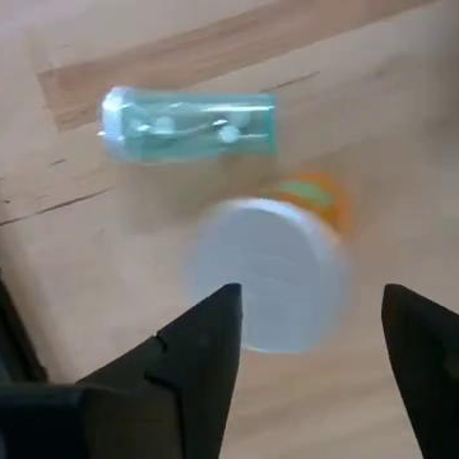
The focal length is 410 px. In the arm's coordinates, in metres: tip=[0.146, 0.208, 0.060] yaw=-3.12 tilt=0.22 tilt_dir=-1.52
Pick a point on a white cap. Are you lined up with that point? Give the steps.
White cap: at (269, 249)
Going straight down, the gripper lands at: (317, 296)
Error right in the image ~ -0.013 m
Error up in the image ~ 0.013 m
Image right, in the arm's axes = (cos(yaw), sin(yaw)) = (cos(-3.12), sin(-3.12)) = (-1.000, -0.022)
Image up, in the arm's axes = (-sin(yaw), cos(yaw)) = (0.022, -1.000)
Move = error right * image right + error up * image up = -0.013 * (-1.000, -0.022) + 0.013 * (0.022, -1.000) = (0.013, -0.013) m
Goal = tip + move = (0.146, 0.208) + (0.013, -0.013) = (0.159, 0.195) m
Distance to move = sqrt(0.013**2 + (-0.013)**2) = 0.018 m
Lined up (within 0.02 m)? 0.018 < 0.02, so yes
